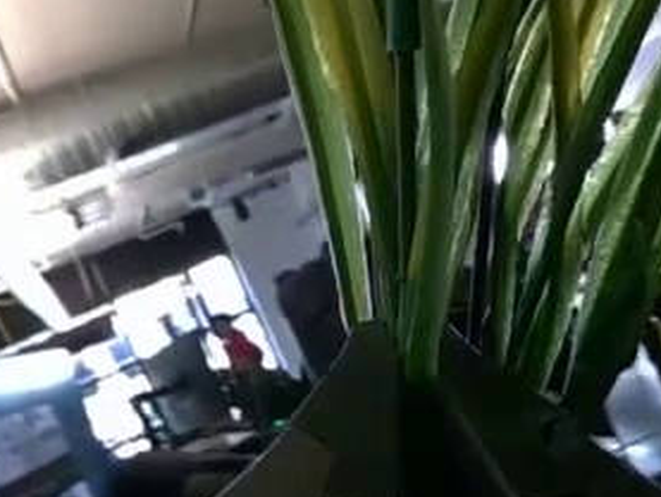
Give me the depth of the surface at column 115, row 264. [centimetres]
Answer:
roughly 428.2 cm
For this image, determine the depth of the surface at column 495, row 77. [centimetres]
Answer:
roughly 10.4 cm
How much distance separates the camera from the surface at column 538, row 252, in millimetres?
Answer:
roughly 109 mm
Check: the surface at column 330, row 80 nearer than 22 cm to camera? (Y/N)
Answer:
Y
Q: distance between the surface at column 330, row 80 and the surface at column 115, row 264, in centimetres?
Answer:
roughly 434.0 cm
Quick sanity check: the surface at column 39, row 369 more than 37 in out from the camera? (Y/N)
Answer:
Y
